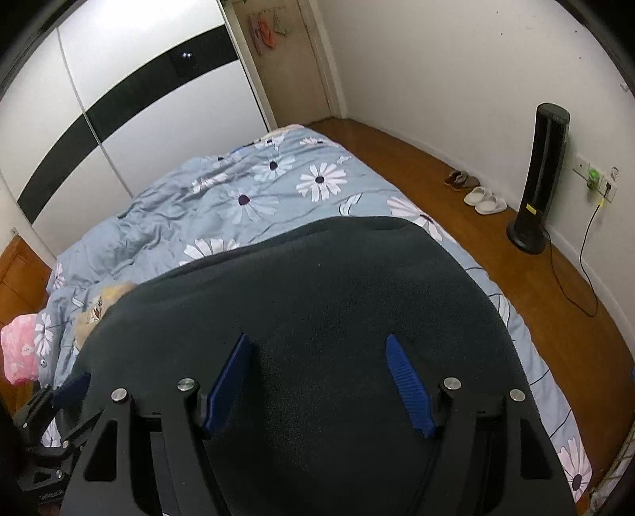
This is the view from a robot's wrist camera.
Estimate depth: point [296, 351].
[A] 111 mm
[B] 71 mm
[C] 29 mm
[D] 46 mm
[A] 111 mm
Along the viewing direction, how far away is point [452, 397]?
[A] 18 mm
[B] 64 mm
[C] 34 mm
[B] 64 mm
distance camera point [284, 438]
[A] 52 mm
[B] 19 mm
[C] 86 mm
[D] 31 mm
[C] 86 mm
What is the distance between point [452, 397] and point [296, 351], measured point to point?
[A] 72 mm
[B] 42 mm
[A] 72 mm
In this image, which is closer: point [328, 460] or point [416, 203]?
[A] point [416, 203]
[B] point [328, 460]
[B] point [328, 460]
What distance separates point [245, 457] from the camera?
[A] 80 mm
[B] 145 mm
[A] 80 mm
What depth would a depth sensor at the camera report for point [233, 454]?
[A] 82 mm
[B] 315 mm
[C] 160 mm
[A] 82 mm
